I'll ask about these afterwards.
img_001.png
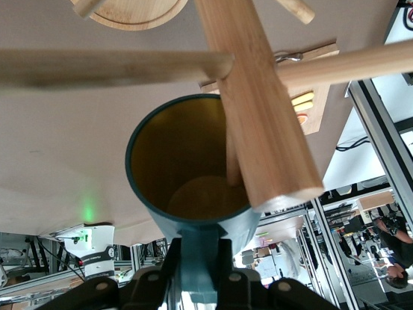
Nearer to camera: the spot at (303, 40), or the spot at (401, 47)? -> the spot at (401, 47)
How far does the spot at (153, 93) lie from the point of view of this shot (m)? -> 0.493 meters
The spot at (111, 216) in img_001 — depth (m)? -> 1.141 meters
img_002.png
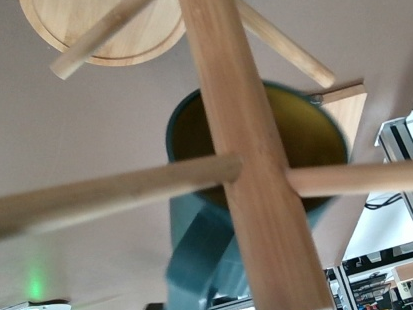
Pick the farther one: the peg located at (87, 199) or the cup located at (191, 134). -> the cup
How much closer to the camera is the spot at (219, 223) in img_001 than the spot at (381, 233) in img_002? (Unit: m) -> 1.223 meters
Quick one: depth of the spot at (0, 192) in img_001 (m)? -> 0.716 meters
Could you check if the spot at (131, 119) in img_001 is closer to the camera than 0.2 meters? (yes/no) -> no
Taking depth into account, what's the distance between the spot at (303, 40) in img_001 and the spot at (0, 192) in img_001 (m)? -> 0.754 meters
